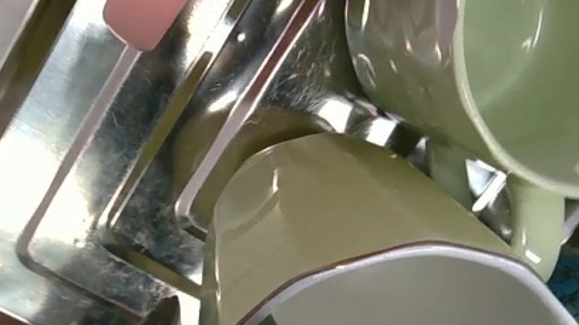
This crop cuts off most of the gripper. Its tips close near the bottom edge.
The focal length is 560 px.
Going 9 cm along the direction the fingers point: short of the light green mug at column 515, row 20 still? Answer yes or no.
yes
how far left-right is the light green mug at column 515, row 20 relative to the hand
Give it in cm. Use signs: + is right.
10.9
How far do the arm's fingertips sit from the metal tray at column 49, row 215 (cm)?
9.3
